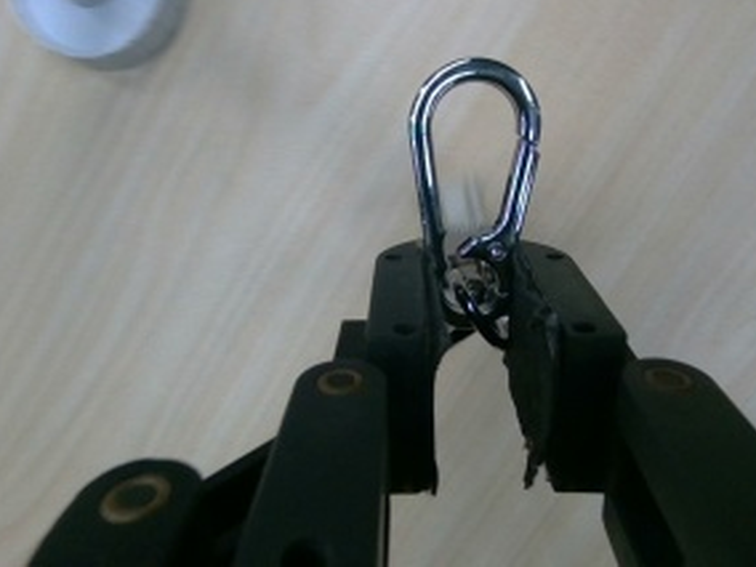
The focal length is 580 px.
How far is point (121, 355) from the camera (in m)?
0.231
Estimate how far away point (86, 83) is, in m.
0.222
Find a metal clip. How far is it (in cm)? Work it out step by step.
Pixel: (480, 291)
Edges: (419, 202), (528, 202)
Apparent span = 528 − 419 = 109 px
Actual span ≈ 2.2 cm
Depth = focal length × actual span / apparent span = 580 × 2.2 / 109 = 11.7 cm
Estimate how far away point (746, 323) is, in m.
0.214
